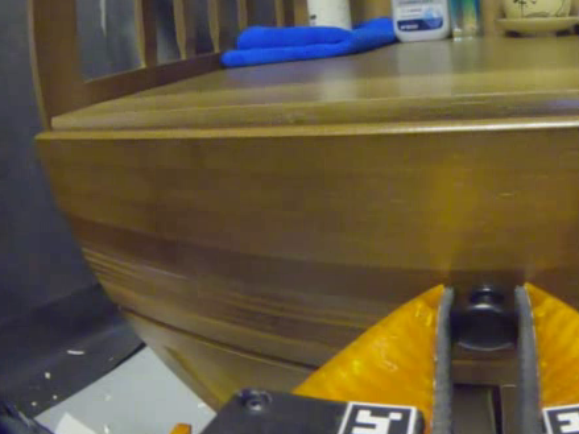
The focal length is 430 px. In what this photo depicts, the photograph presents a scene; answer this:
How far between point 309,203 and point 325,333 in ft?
0.25

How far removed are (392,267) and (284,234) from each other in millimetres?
43

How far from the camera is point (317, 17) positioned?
1.258 ft

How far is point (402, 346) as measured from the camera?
113mm

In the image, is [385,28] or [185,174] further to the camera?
[385,28]

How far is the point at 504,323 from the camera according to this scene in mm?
117

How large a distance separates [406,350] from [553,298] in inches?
2.03

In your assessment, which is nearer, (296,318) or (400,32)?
(296,318)

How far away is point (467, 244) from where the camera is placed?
0.13 meters

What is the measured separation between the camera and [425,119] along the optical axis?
0.12 meters

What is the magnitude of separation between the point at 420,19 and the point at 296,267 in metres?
0.34

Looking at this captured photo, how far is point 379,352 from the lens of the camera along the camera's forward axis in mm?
112

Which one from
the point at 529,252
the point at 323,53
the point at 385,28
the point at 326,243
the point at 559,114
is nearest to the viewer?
the point at 559,114

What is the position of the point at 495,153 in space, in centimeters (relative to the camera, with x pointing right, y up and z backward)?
(5.8, 2.0, -10.8)

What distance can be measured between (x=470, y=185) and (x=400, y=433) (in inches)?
3.33

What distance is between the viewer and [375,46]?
360mm

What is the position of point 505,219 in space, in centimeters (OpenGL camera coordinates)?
(6.5, -0.2, -11.8)

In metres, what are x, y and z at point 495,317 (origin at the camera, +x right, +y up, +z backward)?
(0.059, -0.038, -0.118)

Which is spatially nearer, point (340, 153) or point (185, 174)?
point (340, 153)

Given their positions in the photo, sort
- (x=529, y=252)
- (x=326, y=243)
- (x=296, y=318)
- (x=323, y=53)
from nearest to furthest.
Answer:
(x=529, y=252) < (x=326, y=243) < (x=296, y=318) < (x=323, y=53)

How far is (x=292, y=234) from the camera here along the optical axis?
0.16 metres

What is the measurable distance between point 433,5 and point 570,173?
0.35 meters

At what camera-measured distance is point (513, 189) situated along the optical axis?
0.365ft
